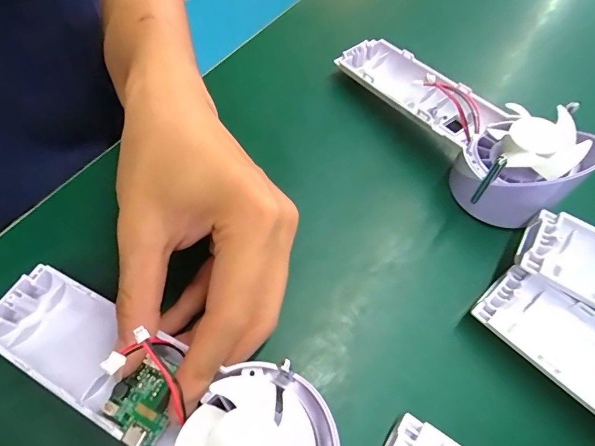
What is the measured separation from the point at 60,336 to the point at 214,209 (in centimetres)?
11.3

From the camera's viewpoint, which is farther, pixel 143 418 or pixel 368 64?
pixel 368 64

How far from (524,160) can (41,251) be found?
0.276 metres

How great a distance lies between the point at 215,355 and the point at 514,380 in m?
0.152

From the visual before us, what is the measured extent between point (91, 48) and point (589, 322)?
34.0 centimetres

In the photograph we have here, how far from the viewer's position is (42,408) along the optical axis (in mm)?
174

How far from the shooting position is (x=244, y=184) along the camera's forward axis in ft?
0.488

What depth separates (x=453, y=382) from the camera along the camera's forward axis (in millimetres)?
215

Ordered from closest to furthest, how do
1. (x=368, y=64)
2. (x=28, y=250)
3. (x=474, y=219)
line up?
1. (x=28, y=250)
2. (x=474, y=219)
3. (x=368, y=64)

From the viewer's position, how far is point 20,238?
0.209m

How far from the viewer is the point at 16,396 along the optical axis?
17.8 cm

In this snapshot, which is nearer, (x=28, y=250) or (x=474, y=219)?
(x=28, y=250)

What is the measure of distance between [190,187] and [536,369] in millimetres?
182

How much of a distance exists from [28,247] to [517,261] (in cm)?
27.3

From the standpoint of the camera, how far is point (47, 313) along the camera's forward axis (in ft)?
0.609

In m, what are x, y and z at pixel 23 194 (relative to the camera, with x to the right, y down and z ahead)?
(-0.200, -0.021, 0.262)

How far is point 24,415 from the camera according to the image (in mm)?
174

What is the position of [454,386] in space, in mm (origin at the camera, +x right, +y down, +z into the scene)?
(88, 93, 215)

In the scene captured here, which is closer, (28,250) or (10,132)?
(28,250)

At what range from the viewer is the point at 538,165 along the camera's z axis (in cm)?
20.5

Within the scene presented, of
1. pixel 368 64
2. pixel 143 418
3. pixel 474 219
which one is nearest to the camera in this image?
pixel 143 418

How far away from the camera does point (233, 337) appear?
145 mm

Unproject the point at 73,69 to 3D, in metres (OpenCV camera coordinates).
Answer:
(-0.155, -0.106, 0.250)
